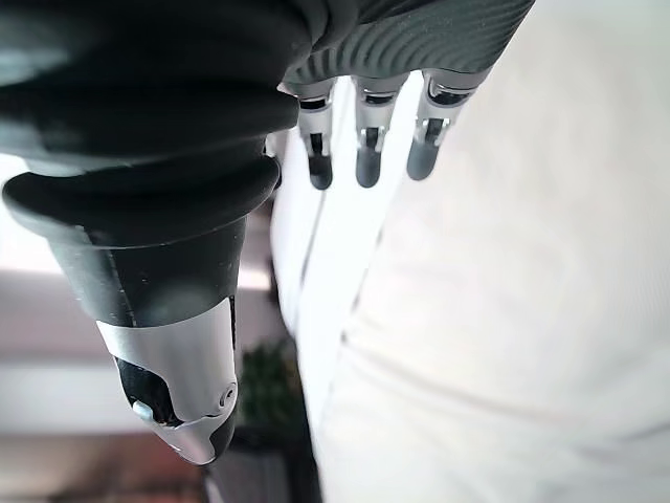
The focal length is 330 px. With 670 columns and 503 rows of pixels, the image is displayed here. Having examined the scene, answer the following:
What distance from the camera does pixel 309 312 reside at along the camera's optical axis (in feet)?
2.864

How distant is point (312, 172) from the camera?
0.567 feet

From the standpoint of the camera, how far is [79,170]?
4.6 centimetres

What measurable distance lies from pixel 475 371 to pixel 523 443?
87 mm

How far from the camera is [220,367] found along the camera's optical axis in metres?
0.078

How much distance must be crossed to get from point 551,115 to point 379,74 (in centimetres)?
32.3

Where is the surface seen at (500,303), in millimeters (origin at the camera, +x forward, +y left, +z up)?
(369, -198, -44)

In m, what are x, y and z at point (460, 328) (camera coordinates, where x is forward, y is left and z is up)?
(0.415, -0.172, -0.081)

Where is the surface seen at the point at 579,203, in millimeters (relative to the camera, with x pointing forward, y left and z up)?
(306, -236, 55)

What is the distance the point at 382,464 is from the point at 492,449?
21.8cm

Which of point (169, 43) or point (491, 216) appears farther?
point (491, 216)

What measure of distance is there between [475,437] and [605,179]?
0.315 m

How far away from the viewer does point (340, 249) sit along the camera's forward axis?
2.380ft

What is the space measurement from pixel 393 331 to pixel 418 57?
1.566 ft

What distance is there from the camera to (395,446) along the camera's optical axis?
0.520 meters

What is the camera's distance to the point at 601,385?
1.009 ft

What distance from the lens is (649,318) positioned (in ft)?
0.901

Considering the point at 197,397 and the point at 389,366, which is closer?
the point at 197,397

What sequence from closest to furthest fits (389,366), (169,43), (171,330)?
(169,43)
(171,330)
(389,366)

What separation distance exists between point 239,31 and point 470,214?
41.1cm

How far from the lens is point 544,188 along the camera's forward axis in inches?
13.12

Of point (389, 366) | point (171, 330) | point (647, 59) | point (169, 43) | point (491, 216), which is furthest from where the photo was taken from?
point (389, 366)

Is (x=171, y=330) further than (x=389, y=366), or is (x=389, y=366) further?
(x=389, y=366)
